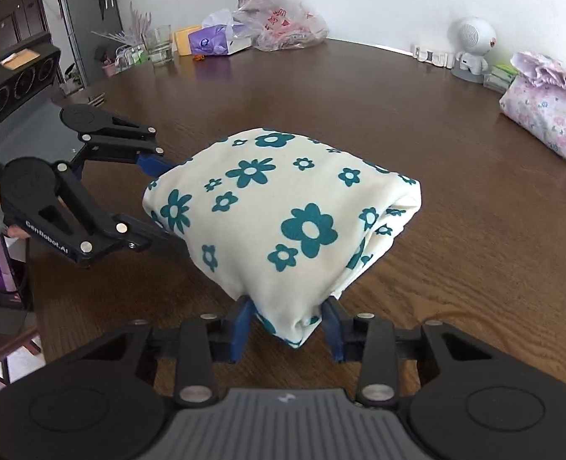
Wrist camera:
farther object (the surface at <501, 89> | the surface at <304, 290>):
surface at <501, 89>
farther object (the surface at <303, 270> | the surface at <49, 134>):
surface at <49, 134>
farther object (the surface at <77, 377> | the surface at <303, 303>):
surface at <303, 303>
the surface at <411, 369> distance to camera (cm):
13.9
